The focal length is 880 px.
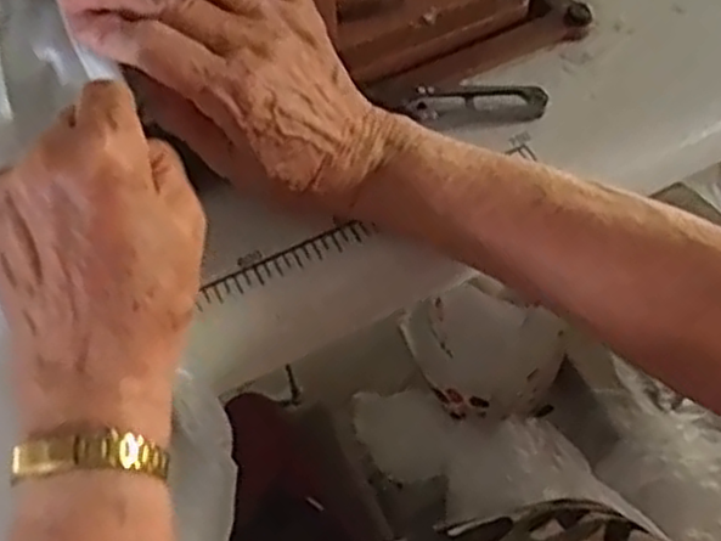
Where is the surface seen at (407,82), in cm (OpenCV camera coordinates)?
(2.5, -10.0, 46.2)

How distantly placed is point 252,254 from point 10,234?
13.4 cm

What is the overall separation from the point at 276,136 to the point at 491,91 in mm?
140

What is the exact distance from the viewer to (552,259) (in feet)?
1.248

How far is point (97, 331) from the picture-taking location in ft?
1.000

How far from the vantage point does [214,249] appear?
41.6cm

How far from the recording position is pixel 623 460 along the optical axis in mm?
989

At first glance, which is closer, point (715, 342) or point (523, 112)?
point (715, 342)

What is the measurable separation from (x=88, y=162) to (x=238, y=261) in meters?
0.133

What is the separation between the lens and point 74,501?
11.77 inches

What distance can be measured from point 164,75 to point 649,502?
816 millimetres

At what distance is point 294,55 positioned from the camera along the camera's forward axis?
1.227 ft

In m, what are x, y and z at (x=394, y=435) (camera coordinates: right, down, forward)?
(0.041, 0.195, 1.045)

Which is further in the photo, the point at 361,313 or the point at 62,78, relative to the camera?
the point at 361,313

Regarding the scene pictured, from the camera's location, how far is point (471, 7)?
483 millimetres

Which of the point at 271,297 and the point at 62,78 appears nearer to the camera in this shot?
the point at 62,78

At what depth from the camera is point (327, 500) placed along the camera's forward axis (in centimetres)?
95.2

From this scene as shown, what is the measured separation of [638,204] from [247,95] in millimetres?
173

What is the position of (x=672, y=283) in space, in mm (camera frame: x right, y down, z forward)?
(130, 5, 360)

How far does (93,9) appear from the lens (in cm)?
36.8

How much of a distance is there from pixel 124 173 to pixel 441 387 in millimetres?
803
